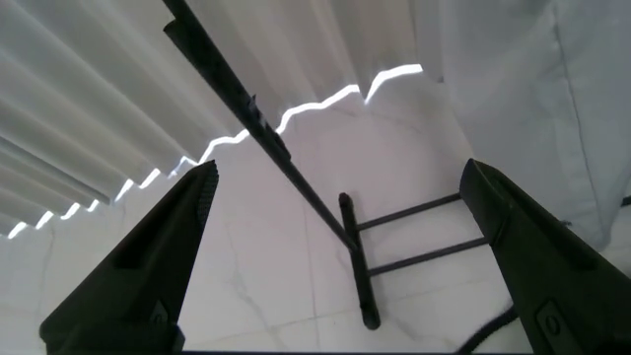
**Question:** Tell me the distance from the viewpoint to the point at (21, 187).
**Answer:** 144.8 centimetres

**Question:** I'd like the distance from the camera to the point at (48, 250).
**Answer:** 152.5 centimetres

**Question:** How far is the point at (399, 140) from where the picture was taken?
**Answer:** 107.9 centimetres

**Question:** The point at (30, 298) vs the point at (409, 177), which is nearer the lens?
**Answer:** The point at (409, 177)

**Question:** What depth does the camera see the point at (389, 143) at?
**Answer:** 109.1 centimetres

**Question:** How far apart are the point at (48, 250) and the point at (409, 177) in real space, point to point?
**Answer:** 170.8 centimetres

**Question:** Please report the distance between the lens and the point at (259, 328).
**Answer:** 92.3 centimetres

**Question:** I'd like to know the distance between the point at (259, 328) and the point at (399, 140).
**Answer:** 74.0 centimetres

